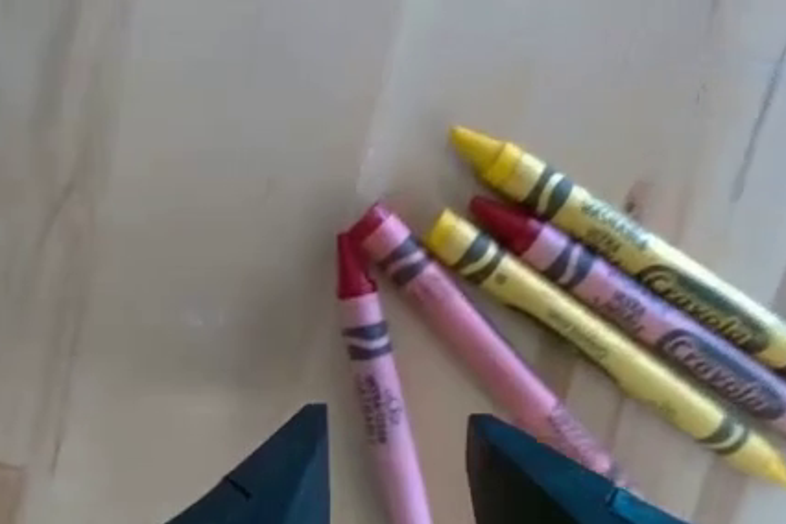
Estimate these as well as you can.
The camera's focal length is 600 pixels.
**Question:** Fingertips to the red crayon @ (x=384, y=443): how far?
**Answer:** 0.5 inches

